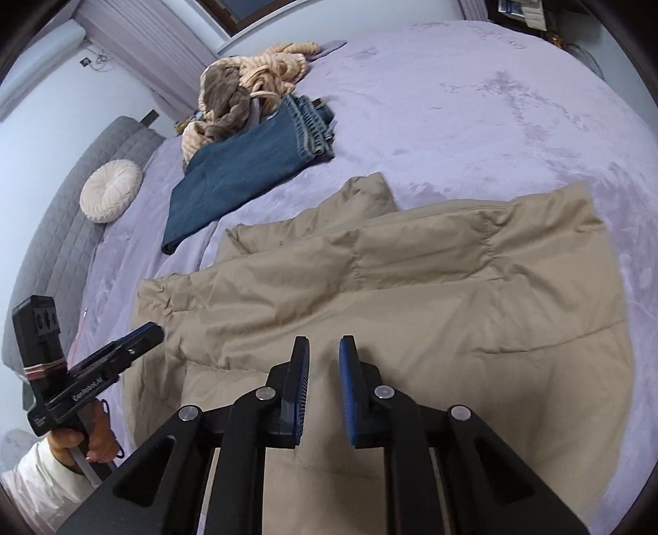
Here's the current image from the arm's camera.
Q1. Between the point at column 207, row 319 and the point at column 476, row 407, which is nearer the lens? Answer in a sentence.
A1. Measured from the camera, the closer of the point at column 476, row 407 and the point at column 207, row 319 is the point at column 476, row 407.

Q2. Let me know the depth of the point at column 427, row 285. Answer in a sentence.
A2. In this image, the depth of the point at column 427, row 285 is roughly 14.7 cm.

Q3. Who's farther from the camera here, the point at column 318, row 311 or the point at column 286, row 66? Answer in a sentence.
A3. Checking the point at column 318, row 311 against the point at column 286, row 66, the farther from the camera turns out to be the point at column 286, row 66.

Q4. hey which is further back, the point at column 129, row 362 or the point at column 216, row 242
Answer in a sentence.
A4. Between the point at column 129, row 362 and the point at column 216, row 242, the object deeper in the scene is the point at column 216, row 242.

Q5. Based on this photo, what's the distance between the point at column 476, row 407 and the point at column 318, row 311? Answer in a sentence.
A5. The distance from the point at column 476, row 407 to the point at column 318, row 311 is 11.7 cm.

